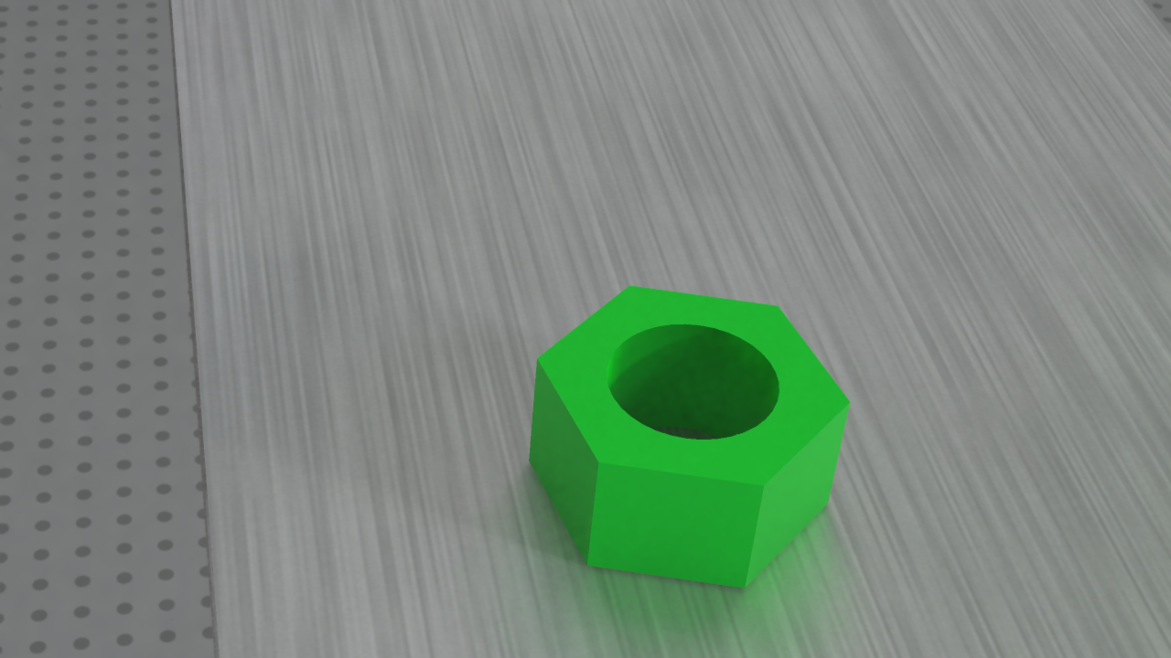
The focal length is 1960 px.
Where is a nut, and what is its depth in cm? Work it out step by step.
Pixel: (677, 482)
Opposite edges: (533, 414), (837, 457)
Span in the image = √((837 - 533)² + (457 - 414)²) = 307 px
True span ≈ 4.4 cm
Depth = focal length × true span / span in the image = 1960 × 4.4 / 307 = 28.1 cm
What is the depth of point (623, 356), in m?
0.28
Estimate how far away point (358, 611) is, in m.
0.27
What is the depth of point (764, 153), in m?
0.36
